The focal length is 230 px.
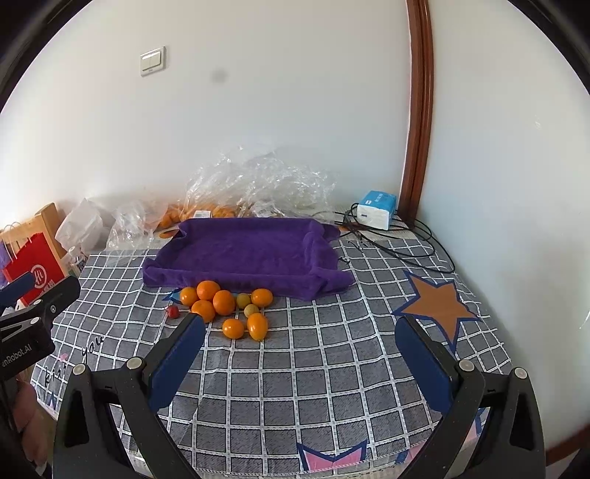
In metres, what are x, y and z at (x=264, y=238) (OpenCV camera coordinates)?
(-0.081, -0.028, 0.524)

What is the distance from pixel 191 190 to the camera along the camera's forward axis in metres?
0.593

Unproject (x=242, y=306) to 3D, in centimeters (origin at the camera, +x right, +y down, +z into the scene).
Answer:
(-9.1, 8.9, 35.1)

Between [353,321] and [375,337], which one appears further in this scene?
[353,321]

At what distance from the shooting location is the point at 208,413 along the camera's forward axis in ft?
0.690

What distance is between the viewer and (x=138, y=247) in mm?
471

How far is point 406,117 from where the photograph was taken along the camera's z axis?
0.568 m

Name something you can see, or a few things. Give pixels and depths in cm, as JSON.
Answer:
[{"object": "blue-white tissue pack", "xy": [378, 209], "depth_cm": 55.2}, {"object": "purple towel-lined tray", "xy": [243, 251], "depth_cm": 48.3}, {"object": "small red fruit", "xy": [173, 311], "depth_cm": 32.7}]

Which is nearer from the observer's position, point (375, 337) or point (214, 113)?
point (375, 337)

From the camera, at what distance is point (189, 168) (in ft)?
1.989

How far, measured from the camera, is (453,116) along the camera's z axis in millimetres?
418

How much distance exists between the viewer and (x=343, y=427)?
0.677 feet

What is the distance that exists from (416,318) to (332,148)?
0.515 meters

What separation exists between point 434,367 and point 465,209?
0.546 metres

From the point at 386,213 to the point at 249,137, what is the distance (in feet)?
1.412

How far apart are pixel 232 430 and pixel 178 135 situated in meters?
0.715

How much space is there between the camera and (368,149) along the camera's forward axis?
2.049 feet

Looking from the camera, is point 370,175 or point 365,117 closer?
point 365,117
